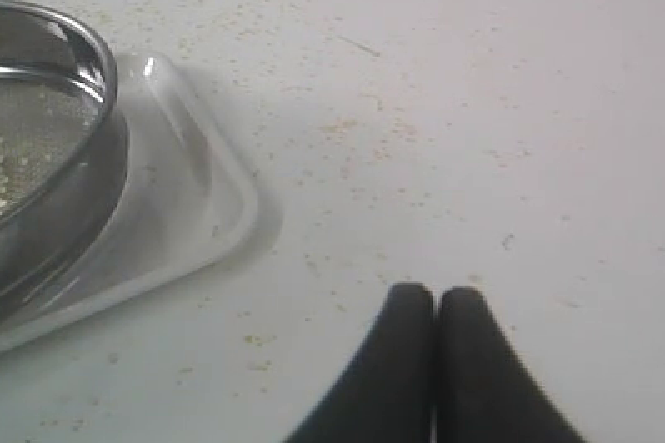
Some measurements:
Question: how far is the tray near [189, 209] off the gripper centerline, left or right?
(A) right 110mm
(B) left 110mm
Answer: B

Question: Tell me which way, left or right, the TCP should go for the sieve near [14, 122].
(A) right
(B) left
Answer: B

Question: How far ahead, along the approach direction, is the tray near [189, 209] from the gripper fingers?
(A) 504mm
(B) 1056mm
(C) 115mm
(D) 240mm
Answer: D

Question: if the hand moves 430mm straight ahead, does it still fall short of the sieve near [14, 122]
(A) Yes
(B) No
Answer: B

